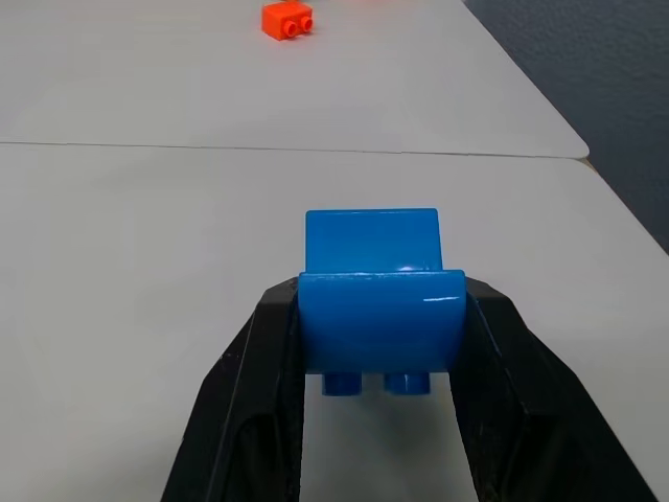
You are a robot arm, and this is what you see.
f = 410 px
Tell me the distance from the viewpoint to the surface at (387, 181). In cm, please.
That's 20.8 cm.
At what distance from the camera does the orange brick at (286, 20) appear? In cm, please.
31.5 cm.
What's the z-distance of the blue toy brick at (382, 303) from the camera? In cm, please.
The blue toy brick at (382, 303) sits about 7.7 cm away.
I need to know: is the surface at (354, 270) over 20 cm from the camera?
no
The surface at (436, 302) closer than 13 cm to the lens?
yes
